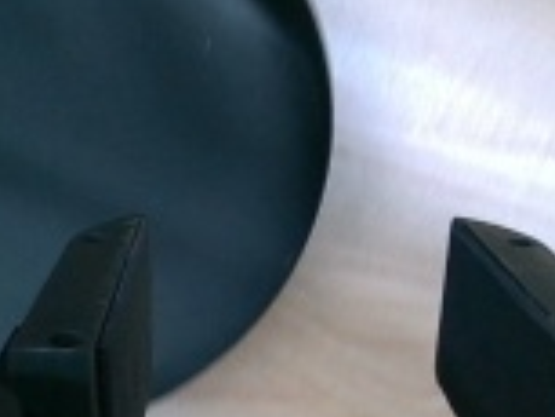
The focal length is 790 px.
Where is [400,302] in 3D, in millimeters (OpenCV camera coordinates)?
(33, 26, 213)

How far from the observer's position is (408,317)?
0.213m

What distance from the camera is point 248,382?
8.27 inches

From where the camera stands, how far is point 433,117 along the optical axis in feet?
0.723

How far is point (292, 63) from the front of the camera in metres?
0.219

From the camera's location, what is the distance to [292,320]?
0.213m

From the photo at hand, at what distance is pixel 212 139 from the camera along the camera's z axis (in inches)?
8.56

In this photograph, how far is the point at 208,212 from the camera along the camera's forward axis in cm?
21.5

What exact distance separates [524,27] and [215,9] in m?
0.085

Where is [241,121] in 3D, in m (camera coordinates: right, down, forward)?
(-0.010, -0.024, 0.218)

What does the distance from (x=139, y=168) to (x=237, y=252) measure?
3.6cm

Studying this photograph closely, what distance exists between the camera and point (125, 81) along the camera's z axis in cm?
22.0

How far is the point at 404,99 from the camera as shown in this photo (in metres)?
0.221

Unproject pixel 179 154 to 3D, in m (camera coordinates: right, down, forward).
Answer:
(-0.027, -0.015, 0.217)

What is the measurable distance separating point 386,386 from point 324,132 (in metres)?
0.069

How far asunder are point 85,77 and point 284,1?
0.059 m

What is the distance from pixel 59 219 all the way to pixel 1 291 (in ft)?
0.084

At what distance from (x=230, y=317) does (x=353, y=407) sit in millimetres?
41
